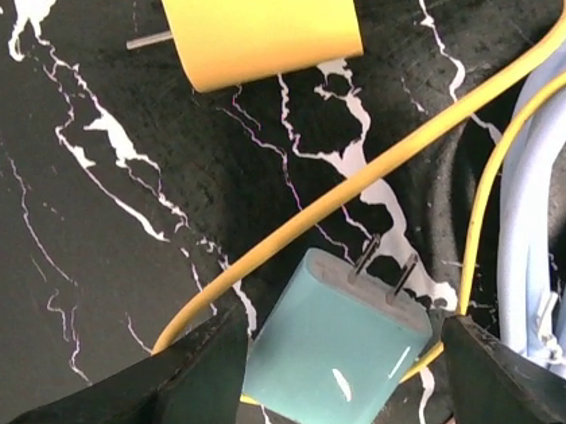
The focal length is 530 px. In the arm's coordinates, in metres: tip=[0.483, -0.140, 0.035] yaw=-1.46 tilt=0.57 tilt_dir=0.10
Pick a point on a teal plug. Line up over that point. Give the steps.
Teal plug: pixel (333, 360)
Going straight down, the gripper lands at: (348, 321)
Gap right in the picture ≈ -0.004 m
Gap up in the picture ≈ -0.007 m
Picture right, in the arm's axes = (cos(yaw), sin(yaw)) = (cos(-1.46), sin(-1.46)) = (0.111, -0.994)
Picture up, in the arm's axes = (-sin(yaw), cos(yaw)) = (0.994, 0.111)
Move = gap right * picture right + gap up * picture up = -0.004 * (0.111, -0.994) + (-0.007) * (0.994, 0.111) = (-0.007, 0.003) m
Target = tip + move = (0.483, -0.140) + (-0.007, 0.003) = (0.476, -0.137) m
Distance to move = sqrt((-0.007)^2 + 0.003^2) = 0.008 m
Lined up already (within 0.02 m)? 0.008 < 0.02, so yes
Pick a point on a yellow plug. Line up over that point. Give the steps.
Yellow plug: pixel (252, 0)
Going straight down, the gripper lands at: (348, 321)
Gap right in the picture ≈ -0.021 m
Gap up in the picture ≈ 0.081 m
Picture right, in the arm's axes = (cos(yaw), sin(yaw)) = (cos(-1.46), sin(-1.46)) = (0.111, -0.994)
Picture up, in the arm's axes = (-sin(yaw), cos(yaw)) = (0.994, 0.111)
Move = gap right * picture right + gap up * picture up = -0.021 * (0.111, -0.994) + 0.081 * (0.994, 0.111) = (0.078, 0.030) m
Target = tip + move = (0.483, -0.140) + (0.078, 0.030) = (0.561, -0.110) m
Distance to move = sqrt(0.078^2 + 0.030^2) = 0.084 m
Lined up already (within 0.02 m)? 0.084 >= 0.02, so no
